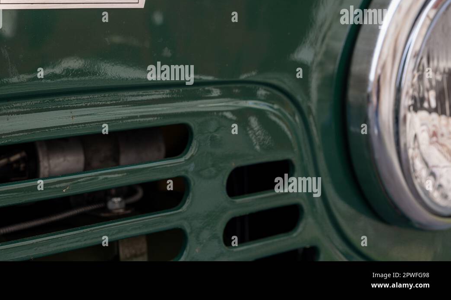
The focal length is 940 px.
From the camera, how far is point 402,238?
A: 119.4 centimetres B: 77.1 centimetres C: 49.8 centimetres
B
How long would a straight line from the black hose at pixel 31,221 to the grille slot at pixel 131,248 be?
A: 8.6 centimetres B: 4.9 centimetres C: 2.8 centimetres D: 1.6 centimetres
A
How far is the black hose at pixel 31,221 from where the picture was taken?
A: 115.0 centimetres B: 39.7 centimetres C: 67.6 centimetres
C
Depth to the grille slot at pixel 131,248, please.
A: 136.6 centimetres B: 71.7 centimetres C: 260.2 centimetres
B
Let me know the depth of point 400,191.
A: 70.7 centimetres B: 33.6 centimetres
A
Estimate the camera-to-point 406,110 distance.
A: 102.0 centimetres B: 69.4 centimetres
B
